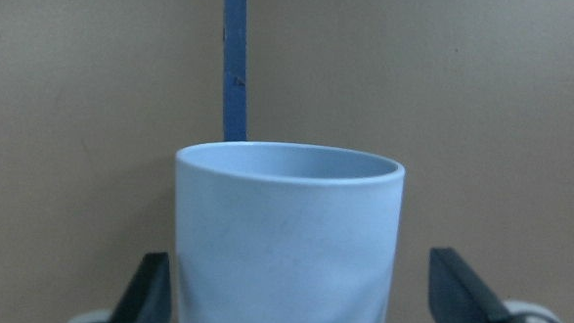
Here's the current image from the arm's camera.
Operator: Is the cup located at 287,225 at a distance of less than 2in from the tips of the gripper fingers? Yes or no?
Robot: yes
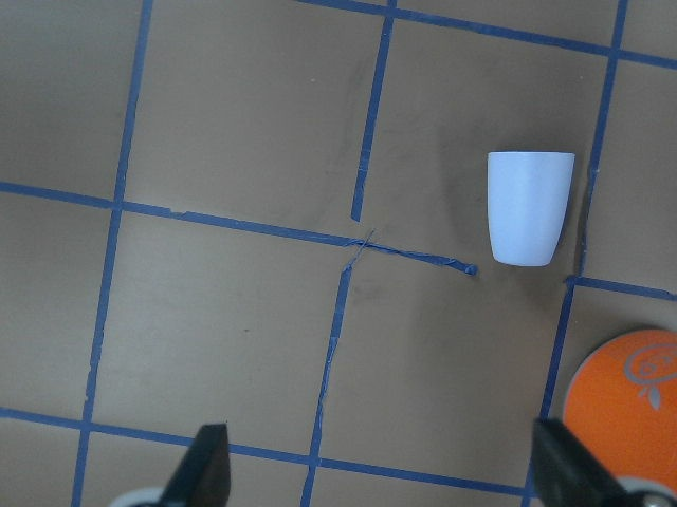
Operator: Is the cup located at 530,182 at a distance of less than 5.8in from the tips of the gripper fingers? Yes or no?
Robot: no
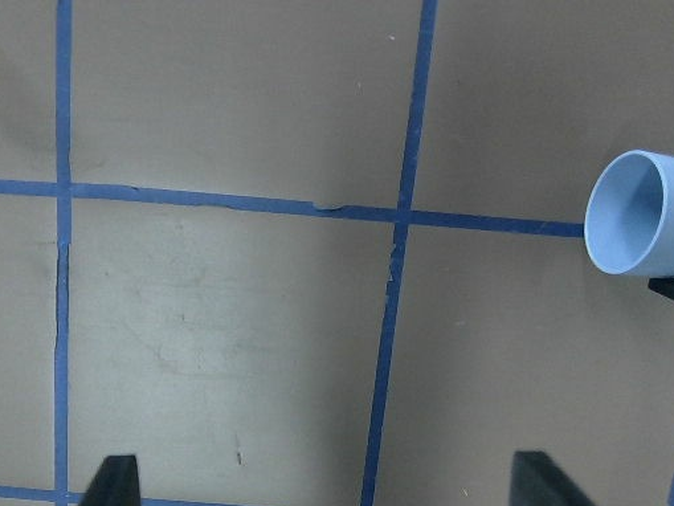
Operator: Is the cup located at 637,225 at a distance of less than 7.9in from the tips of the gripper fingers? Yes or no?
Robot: no
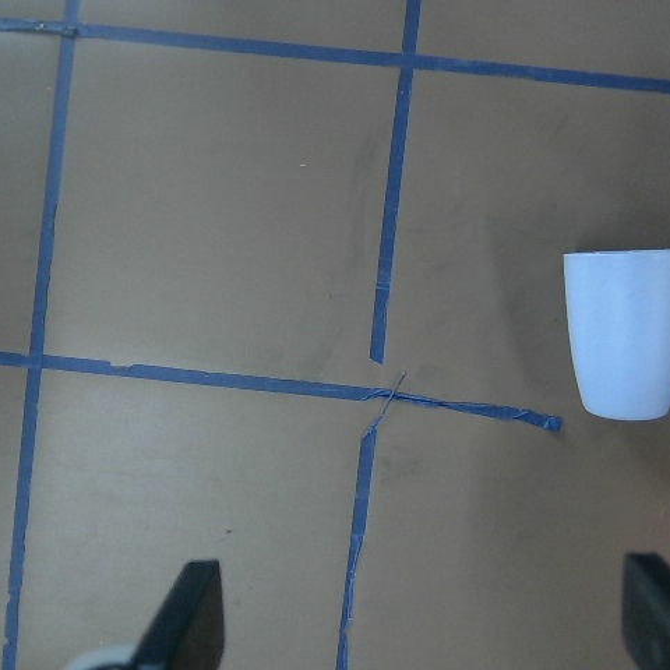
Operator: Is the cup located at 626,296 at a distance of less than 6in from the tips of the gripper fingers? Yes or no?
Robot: no
